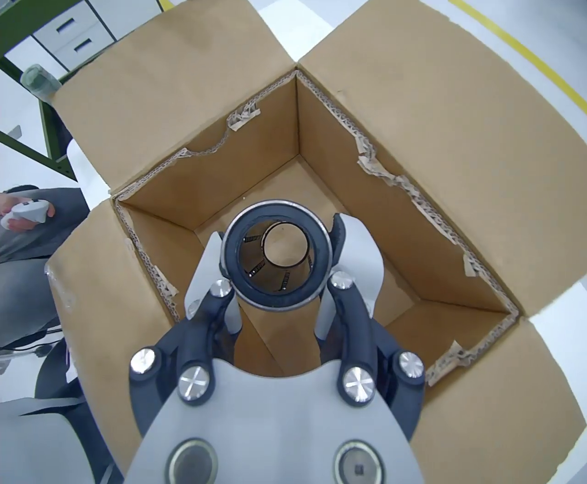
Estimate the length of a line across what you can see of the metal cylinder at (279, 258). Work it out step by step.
Actual size ≈ 4.9 cm
Endpoints: (243, 210), (311, 300)
Size in the image = √((311 − 243)² + (300 − 210)²) = 113 px
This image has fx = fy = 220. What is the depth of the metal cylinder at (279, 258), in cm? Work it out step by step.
Depth = focal length × actual size ÷ size in the image = 220 × 4.9 ÷ 113 = 9.5 cm
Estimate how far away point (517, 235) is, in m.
0.152
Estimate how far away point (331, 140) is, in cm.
23.8
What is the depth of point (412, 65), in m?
0.178
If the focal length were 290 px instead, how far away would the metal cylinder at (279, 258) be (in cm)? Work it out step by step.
Depth = focal length × actual size ÷ size in the image = 290 × 4.9 ÷ 113 = 12.6 cm
